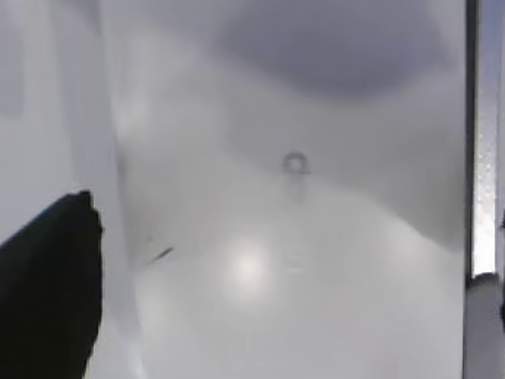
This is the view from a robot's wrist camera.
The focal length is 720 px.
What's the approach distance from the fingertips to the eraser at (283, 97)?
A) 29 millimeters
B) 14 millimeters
B
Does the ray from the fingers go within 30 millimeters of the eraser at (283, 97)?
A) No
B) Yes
B
